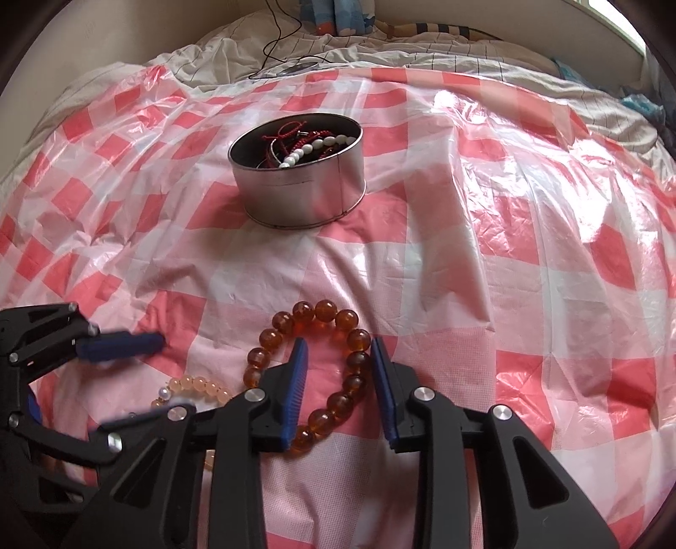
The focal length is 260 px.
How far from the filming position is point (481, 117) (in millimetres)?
246

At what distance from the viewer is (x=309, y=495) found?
77 millimetres

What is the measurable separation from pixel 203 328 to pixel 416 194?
156mm

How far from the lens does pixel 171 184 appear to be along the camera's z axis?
22.9cm

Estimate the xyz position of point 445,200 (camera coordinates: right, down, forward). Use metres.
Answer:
(0.062, -0.048, 0.137)

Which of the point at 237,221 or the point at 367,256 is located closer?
the point at 367,256

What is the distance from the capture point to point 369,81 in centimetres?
31.0

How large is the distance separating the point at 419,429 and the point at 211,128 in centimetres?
36.7

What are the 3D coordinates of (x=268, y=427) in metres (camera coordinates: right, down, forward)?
(-0.021, 0.043, 0.067)

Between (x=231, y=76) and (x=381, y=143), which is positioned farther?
(x=231, y=76)

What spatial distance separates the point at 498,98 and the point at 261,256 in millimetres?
379

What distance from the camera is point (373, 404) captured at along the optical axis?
0.322ft

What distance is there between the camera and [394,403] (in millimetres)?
75

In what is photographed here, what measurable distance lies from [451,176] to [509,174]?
0.248 feet

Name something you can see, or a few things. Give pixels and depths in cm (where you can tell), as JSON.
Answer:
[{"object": "thin black cable", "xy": [275, 38]}, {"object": "red-and-white checked plastic sheet", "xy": [507, 253], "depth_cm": 13.2}, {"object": "amber bracelet", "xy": [314, 310]}, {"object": "round metal tin", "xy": [295, 190], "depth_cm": 14.7}, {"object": "white bead string", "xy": [308, 150]}]

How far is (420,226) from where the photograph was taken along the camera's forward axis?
146 millimetres

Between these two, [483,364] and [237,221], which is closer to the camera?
[483,364]

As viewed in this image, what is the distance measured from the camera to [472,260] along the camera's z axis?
0.370ft
